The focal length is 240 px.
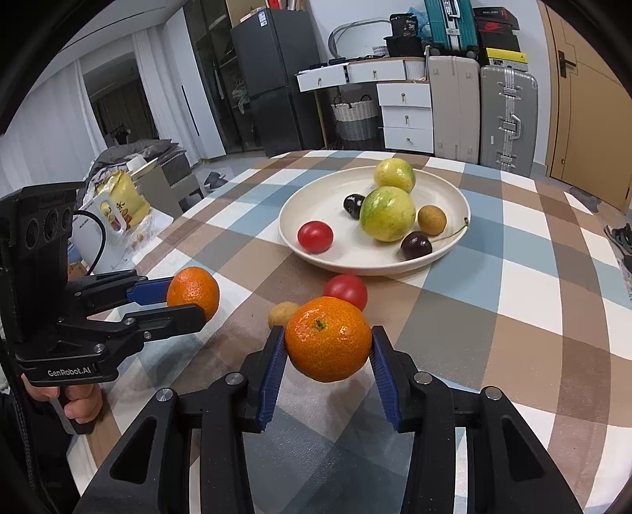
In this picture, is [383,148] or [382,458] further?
[383,148]

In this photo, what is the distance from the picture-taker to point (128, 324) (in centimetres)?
9.9

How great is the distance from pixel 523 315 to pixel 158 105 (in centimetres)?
380.0

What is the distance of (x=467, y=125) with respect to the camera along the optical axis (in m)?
1.034

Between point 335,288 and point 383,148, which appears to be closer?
point 335,288

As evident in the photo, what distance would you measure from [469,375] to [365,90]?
7.192 ft

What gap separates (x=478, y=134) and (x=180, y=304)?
155.7 cm

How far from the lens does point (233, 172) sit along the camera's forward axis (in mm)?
2129

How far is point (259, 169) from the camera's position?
0.479m

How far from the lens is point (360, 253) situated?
0.217m

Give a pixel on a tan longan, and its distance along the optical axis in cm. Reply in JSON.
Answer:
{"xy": [431, 220], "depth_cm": 20.1}

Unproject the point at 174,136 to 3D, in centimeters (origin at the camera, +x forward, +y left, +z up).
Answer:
(244.0, 210.2, 188.7)

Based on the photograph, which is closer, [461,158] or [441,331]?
[441,331]

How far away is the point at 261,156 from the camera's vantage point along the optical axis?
2.266 meters

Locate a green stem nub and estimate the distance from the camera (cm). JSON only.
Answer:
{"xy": [320, 325], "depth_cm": 10.2}

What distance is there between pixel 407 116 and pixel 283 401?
5.267 ft

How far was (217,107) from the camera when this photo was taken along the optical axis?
2.038 m

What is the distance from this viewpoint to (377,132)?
4.983 ft

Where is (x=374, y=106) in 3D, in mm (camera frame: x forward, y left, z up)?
(1384, -328, 1177)
